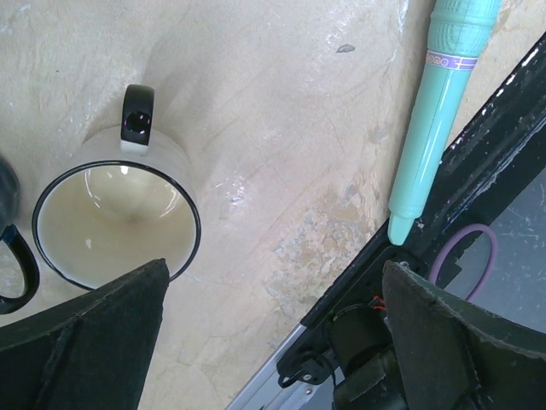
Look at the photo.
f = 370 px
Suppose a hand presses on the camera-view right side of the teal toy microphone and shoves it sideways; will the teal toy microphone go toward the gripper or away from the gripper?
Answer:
toward the gripper
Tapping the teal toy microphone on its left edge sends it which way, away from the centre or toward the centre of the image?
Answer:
away from the centre
